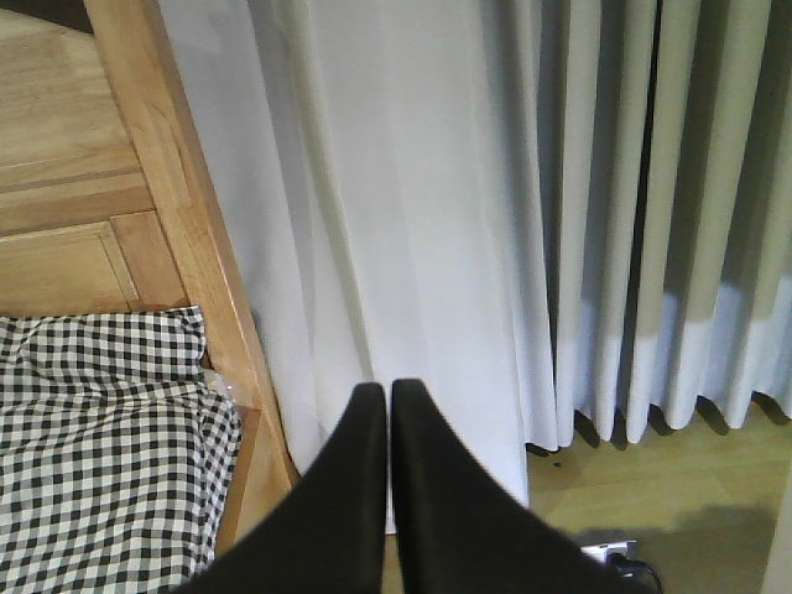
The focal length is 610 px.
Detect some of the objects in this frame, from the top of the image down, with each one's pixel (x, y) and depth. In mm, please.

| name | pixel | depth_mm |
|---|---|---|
| wooden bed frame | [109, 203] | 788 |
| white curtain | [536, 213] | 1001 |
| black white checkered bedding | [118, 458] | 695 |

